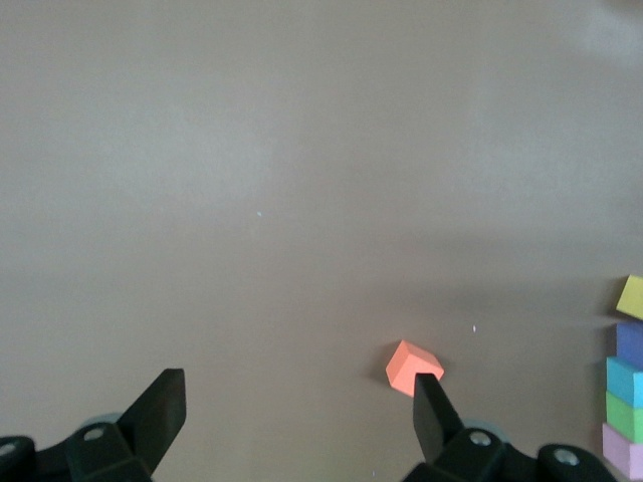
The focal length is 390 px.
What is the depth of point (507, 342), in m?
0.65
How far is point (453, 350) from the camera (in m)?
0.65
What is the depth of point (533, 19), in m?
0.58
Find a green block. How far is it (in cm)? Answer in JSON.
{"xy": [624, 417], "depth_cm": 63.0}
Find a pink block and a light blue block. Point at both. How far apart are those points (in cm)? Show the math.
Pink block: pixel (409, 360), depth ≈ 59.6 cm
Light blue block: pixel (624, 376), depth ≈ 62.1 cm
Offset in the image plane ≈ 35.4 cm
Depth offset = 62.1 − 59.6 = 2.5 cm
Distance = √(offset in the image plane² + depth offset²) = √(35.4² + 2.5²) = 35.5 cm
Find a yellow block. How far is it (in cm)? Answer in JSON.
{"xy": [628, 303], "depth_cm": 63.5}
